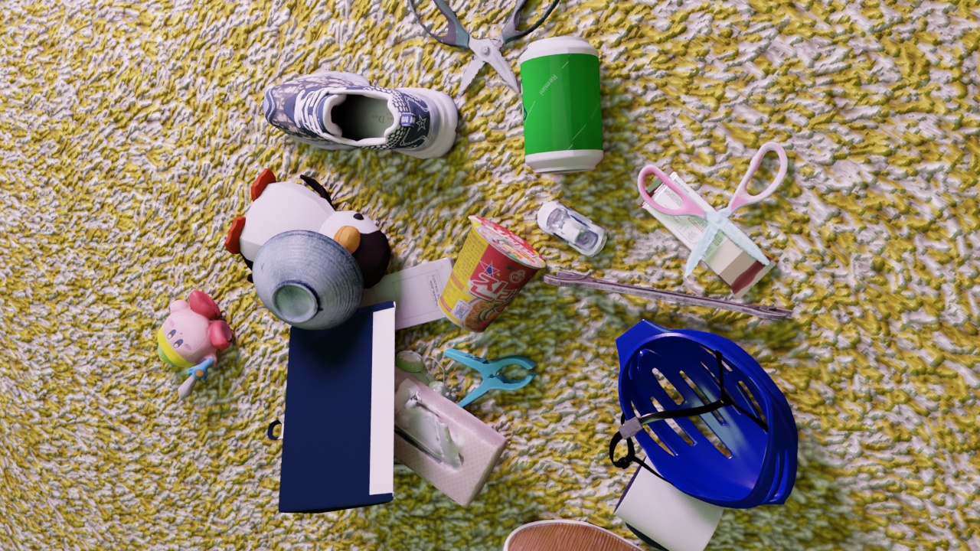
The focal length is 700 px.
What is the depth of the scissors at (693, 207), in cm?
76.2
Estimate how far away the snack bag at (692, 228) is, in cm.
78.0
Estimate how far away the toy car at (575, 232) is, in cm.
82.6
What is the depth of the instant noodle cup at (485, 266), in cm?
83.2
